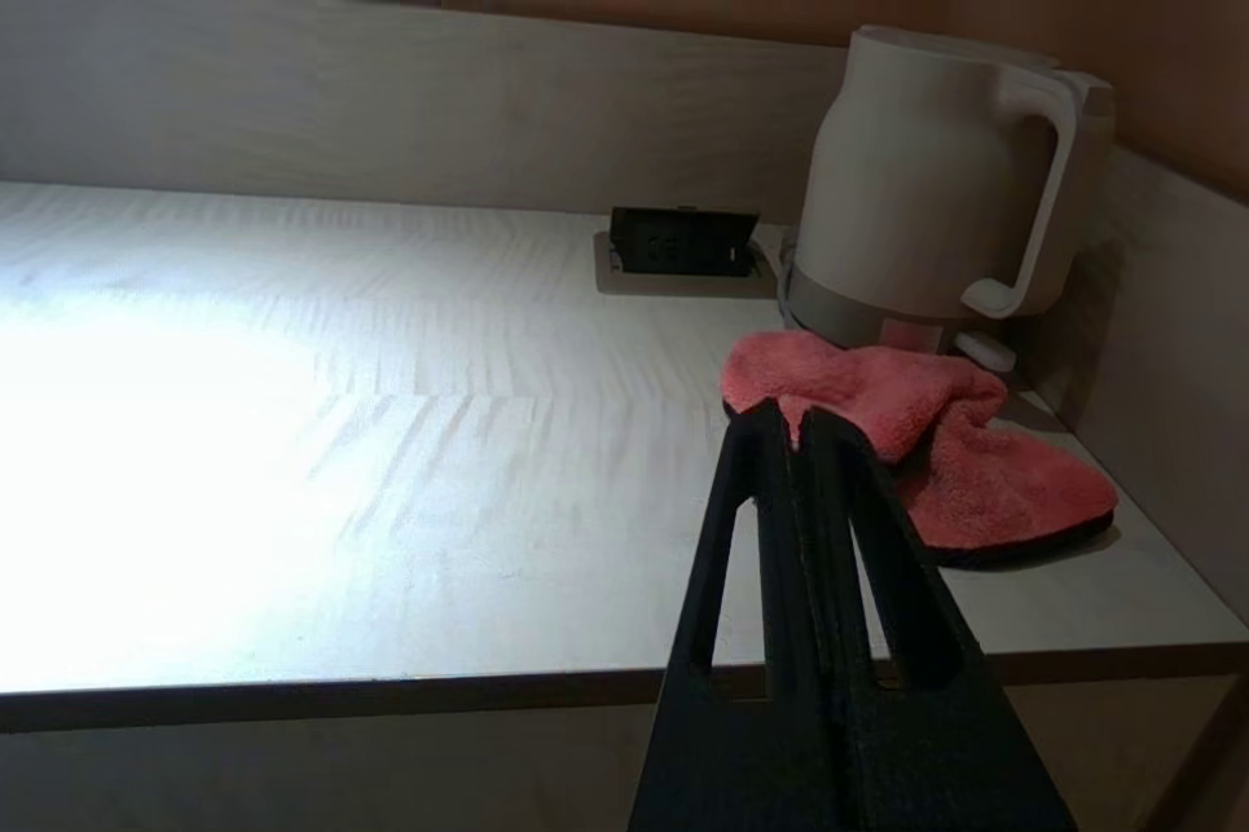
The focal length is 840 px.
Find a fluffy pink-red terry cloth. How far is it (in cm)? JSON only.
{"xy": [1005, 496], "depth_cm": 39.3}
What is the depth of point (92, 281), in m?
0.523
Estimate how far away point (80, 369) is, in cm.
43.9
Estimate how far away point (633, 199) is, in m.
0.731
